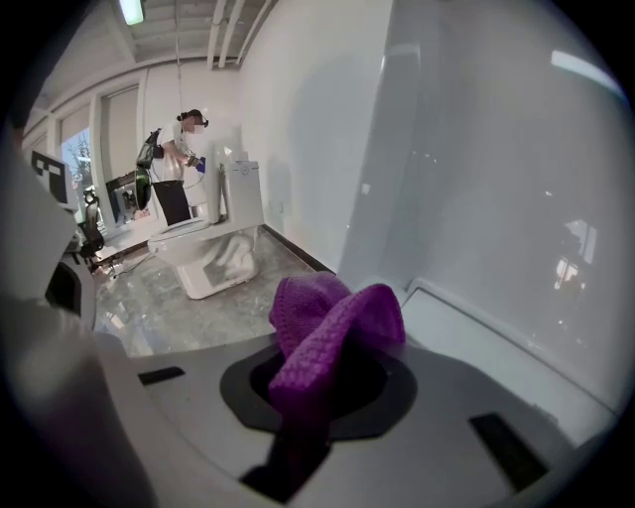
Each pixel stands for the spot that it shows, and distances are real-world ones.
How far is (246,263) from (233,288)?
184 mm

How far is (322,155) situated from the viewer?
641 millimetres

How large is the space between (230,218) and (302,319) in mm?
793

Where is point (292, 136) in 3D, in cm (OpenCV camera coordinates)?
(-17.6, -73.3, 78.6)

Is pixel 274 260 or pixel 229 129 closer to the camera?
pixel 274 260

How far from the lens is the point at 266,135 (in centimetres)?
106.3

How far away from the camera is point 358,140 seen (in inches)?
18.38

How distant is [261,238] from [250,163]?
1.034 m

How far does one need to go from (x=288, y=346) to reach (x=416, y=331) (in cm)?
8.2

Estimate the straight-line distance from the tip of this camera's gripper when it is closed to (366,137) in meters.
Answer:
0.593

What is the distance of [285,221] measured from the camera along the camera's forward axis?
4.010ft

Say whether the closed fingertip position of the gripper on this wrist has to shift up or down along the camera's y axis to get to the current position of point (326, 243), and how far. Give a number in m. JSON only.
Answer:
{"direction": "up", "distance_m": 0.112}

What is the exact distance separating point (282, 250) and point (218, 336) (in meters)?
0.867

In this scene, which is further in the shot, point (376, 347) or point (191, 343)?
point (191, 343)

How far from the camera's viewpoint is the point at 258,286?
2.906 feet

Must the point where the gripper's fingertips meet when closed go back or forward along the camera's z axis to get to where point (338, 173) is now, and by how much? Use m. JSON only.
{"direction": "forward", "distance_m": 0.498}

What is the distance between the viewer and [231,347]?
0.065m

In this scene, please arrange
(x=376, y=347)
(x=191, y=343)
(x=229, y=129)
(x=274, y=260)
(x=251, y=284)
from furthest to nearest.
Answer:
(x=229, y=129)
(x=274, y=260)
(x=251, y=284)
(x=191, y=343)
(x=376, y=347)

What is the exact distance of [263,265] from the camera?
1101 millimetres

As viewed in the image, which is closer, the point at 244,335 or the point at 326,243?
the point at 244,335

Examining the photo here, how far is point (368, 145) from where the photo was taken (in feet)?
1.423

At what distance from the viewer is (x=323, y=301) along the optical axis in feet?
0.317

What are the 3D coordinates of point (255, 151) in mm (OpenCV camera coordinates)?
(-711, -1126, 1379)

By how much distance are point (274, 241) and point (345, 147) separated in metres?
1.176

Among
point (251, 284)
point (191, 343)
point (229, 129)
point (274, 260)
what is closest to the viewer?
point (191, 343)

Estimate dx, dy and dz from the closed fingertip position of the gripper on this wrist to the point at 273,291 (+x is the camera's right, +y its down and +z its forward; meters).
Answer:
(-0.271, 0.165, 0.743)

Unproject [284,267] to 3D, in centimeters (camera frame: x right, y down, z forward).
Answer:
(-26.4, 9.6, 107.1)
